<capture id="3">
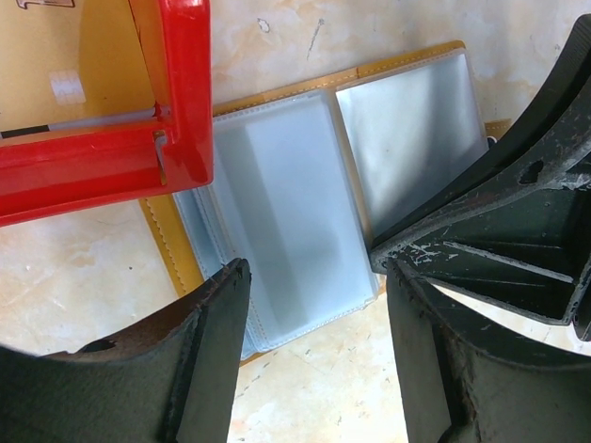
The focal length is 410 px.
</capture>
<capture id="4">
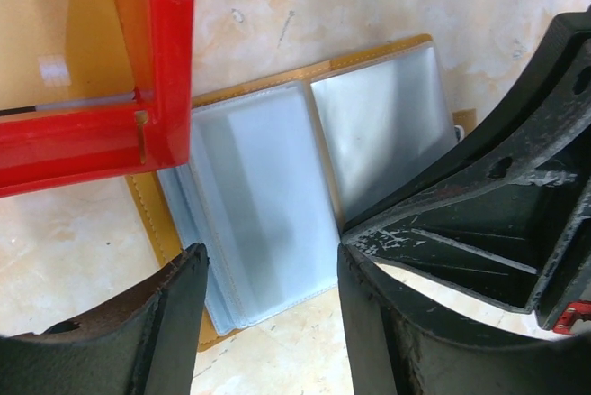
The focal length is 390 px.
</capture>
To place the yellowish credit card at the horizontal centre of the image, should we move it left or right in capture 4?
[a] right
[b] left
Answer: a
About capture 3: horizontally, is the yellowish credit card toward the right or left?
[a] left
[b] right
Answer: a
